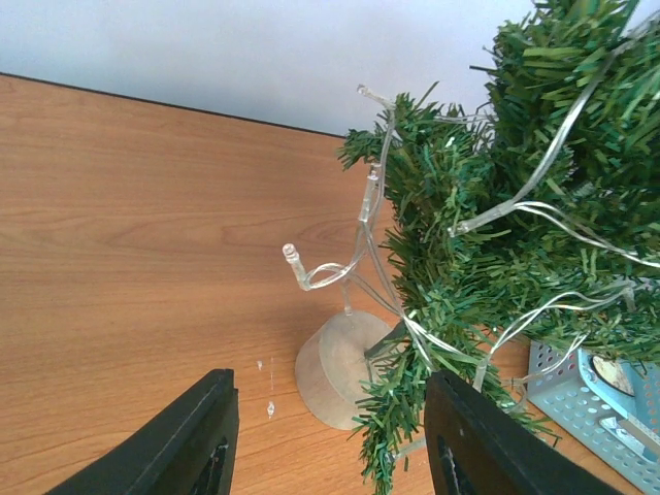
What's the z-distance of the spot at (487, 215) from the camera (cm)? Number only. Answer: 15
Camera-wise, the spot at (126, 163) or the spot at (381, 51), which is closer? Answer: spot at (126, 163)
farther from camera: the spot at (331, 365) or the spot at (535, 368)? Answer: spot at (535, 368)
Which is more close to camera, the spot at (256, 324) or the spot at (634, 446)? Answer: spot at (256, 324)
